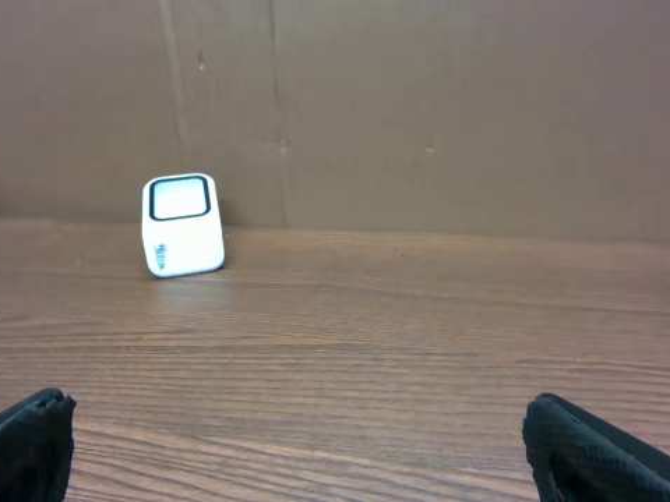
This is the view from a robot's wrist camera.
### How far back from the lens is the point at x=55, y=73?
61.3 cm

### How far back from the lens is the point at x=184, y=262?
51.8 cm

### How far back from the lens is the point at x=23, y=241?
62.7 cm

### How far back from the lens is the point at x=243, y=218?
66.2 cm

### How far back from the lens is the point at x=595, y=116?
53.3 cm

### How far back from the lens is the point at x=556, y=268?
52.8 cm

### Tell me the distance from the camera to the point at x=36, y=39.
59.6 cm

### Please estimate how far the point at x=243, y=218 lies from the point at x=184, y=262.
16.2 cm

